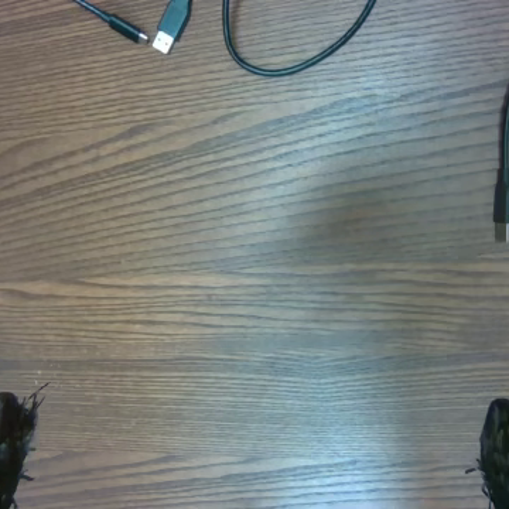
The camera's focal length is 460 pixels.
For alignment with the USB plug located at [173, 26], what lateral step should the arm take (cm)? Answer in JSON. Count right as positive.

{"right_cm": -6.7}

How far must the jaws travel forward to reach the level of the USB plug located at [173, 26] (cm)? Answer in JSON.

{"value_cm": 29.8}

